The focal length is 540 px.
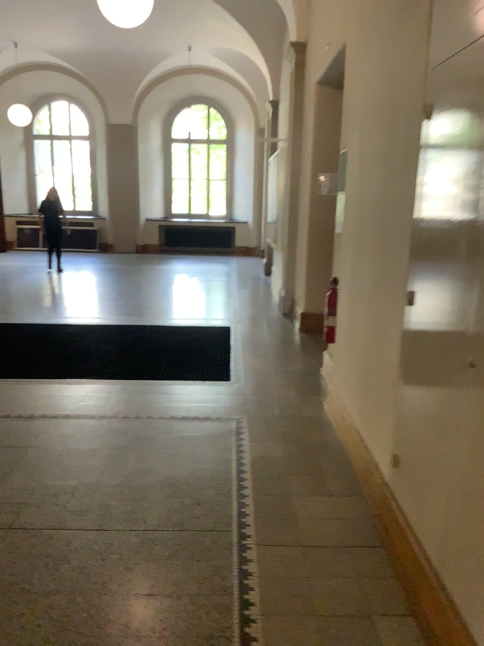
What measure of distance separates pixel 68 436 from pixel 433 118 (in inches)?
105

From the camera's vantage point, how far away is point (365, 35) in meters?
2.95

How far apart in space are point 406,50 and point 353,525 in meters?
2.11

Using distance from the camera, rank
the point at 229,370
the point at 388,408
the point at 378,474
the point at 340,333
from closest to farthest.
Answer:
the point at 388,408 → the point at 378,474 → the point at 340,333 → the point at 229,370

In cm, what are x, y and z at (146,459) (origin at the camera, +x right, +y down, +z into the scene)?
(-54, 81, 305)

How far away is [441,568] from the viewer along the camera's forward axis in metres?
1.70

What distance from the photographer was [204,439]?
11.0ft

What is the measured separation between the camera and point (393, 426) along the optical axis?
89.6 inches

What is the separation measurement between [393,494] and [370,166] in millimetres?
1595

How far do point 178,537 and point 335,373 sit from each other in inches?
57.6

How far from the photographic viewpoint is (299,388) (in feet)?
14.1

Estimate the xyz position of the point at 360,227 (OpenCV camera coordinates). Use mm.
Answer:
(637, -473, 2873)

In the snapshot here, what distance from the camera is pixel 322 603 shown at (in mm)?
2000

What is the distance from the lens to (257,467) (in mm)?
3016

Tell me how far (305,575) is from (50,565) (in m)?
1.02

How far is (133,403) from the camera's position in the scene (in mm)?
3883

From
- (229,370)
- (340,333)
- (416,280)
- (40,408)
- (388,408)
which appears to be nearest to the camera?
(416,280)

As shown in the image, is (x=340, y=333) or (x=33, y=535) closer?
(x=33, y=535)

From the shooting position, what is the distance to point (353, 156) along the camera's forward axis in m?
2.90

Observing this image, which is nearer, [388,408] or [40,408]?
[388,408]

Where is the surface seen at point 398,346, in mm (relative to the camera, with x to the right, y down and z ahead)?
(633, 120, 2170)

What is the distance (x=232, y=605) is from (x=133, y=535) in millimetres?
583

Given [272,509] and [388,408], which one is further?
[272,509]
